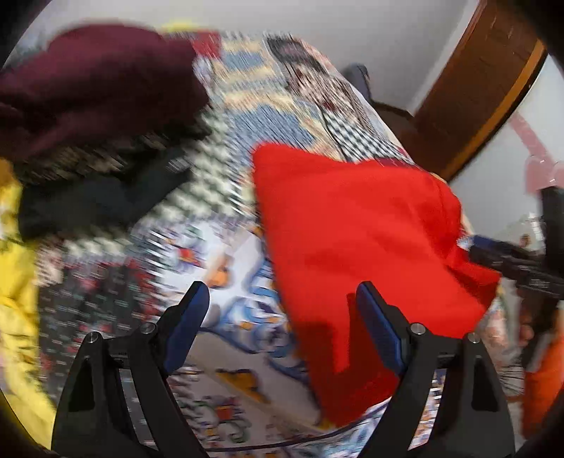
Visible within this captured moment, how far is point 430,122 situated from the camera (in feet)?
4.740

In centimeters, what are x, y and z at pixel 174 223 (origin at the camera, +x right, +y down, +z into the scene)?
(-10.6, -0.3, 19.5)

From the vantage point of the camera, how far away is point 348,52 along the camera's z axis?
3.488 ft

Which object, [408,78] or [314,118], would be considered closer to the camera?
[314,118]

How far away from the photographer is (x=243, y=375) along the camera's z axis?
0.125m

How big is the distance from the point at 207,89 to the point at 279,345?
1.454ft

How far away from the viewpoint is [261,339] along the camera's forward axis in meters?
0.147

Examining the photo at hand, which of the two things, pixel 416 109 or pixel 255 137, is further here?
pixel 416 109

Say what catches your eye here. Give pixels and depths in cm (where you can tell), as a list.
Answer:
- wooden door (476, 88)
- folded red garment (352, 229): 16.5 cm
- patchwork bedspread (246, 105): 29.0 cm

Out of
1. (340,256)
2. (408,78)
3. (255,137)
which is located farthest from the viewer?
(408,78)

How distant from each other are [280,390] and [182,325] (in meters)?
0.098

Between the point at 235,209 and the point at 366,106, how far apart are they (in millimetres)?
490

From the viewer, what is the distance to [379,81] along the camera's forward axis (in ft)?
4.342

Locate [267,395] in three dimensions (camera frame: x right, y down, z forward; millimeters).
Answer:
(-11, 120, 119)

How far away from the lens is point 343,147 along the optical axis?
32.2 centimetres

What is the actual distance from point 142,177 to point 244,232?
13.4cm

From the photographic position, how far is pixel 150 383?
0.042m

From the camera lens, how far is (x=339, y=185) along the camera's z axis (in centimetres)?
18.5
